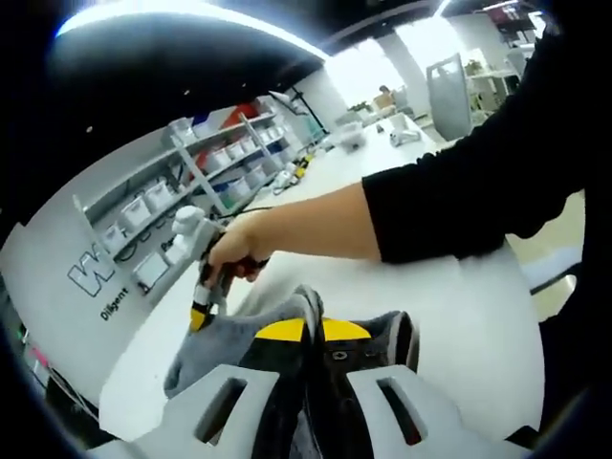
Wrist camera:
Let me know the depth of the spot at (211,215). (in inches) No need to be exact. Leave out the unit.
110
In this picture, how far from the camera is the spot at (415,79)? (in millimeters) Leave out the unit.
3436
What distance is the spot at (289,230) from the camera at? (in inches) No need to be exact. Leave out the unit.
10
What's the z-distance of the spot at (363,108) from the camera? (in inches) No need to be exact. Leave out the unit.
114
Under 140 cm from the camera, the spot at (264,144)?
No
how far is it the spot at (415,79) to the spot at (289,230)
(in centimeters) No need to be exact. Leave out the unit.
548
